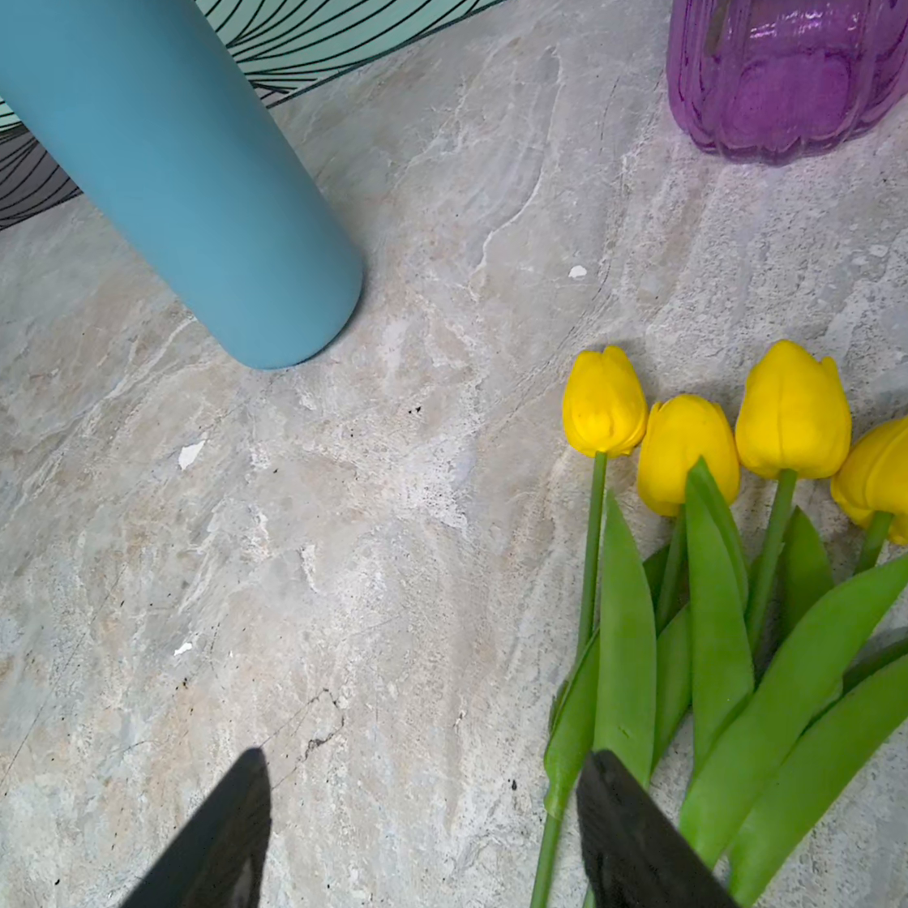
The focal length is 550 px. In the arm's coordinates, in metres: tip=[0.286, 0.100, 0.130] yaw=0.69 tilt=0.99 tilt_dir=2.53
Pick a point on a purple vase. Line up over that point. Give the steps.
Purple vase: at (789, 65)
Where the gripper would land: (546, 779)
Gap right in the image ≈ 0.133 m
Gap up in the image ≈ 0.251 m
Image right, in the arm's axes = (cos(yaw), sin(yaw)) = (cos(0.69), sin(0.69)) = (0.771, 0.637)
Image up, in the arm's axes = (-sin(yaw), cos(yaw)) = (-0.637, 0.771)
Move = gap right × image right + gap up × image up = 0.133 × (0.771, 0.637) + 0.251 × (-0.637, 0.771) = (-0.057, 0.278) m
New position = tip + move = (0.286, 0.100) + (-0.057, 0.278) = (0.229, 0.378) m
Length of the move = √((-0.057)² + 0.278²) = 0.284 m
Lined up to begin with (within 0.02 m)? 0.284 ≥ 0.02, so no
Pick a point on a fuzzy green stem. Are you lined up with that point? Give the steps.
Fuzzy green stem: at (762, 585)
Where the gripper would land: (546, 779)
Gap right in the image ≈ 0.081 m
Gap up in the image ≈ 0.057 m
Image right, in the arm's axes = (cos(yaw), sin(yaw)) = (cos(0.69), sin(0.69)) = (0.771, 0.637)
Image up, in the arm's axes = (-sin(yaw), cos(yaw)) = (-0.637, 0.771)
Move = gap right × image right + gap up × image up = 0.081 × (0.771, 0.637) + 0.057 × (-0.637, 0.771) = (0.026, 0.096) m
New position = tip + move = (0.286, 0.100) + (0.026, 0.096) = (0.312, 0.196) m
Length of the move = √(0.026² + 0.096²) = 0.099 m
Lined up (within 0.02 m)? 0.099 ≥ 0.02, so no
